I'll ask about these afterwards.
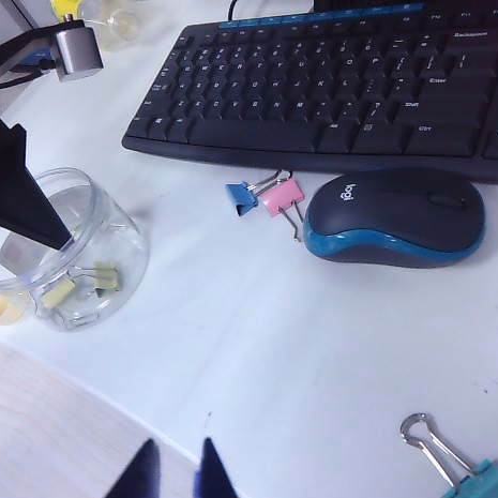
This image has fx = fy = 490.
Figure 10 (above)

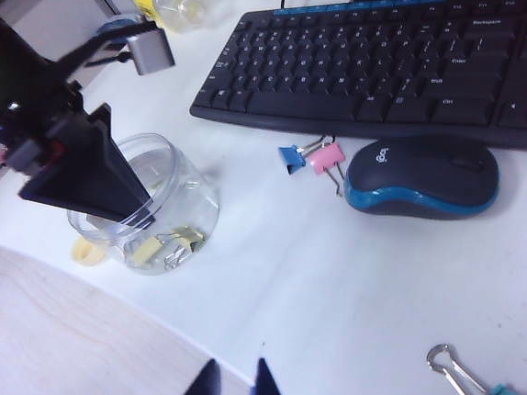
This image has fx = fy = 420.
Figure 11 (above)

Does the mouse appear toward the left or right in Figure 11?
Right

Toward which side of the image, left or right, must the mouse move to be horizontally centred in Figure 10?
Left

